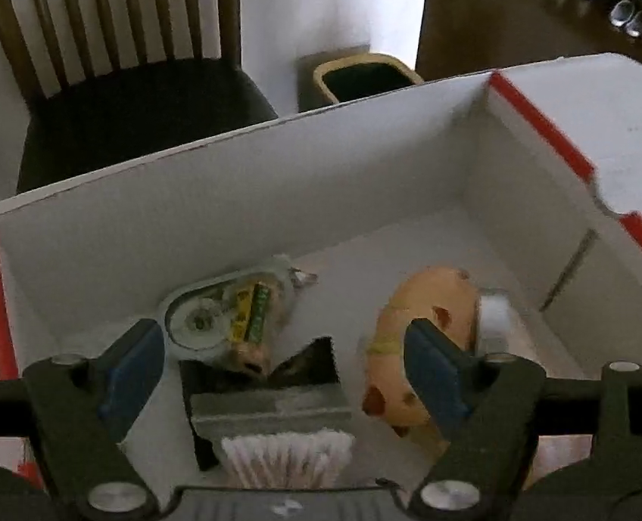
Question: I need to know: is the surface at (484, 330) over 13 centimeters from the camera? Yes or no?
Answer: yes

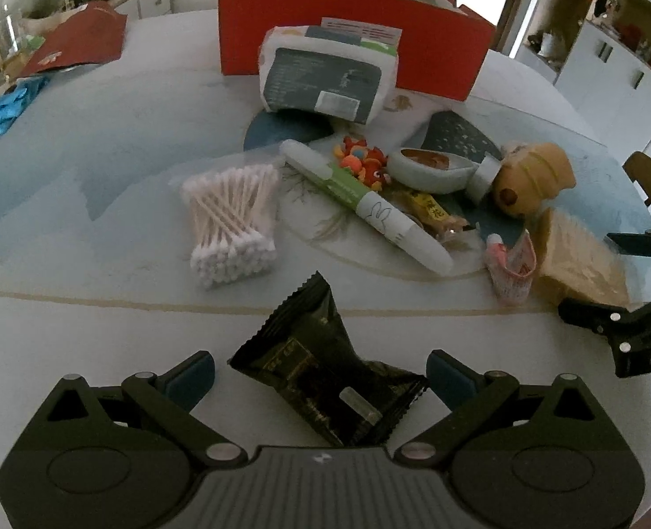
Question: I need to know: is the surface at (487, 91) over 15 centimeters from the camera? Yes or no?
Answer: yes

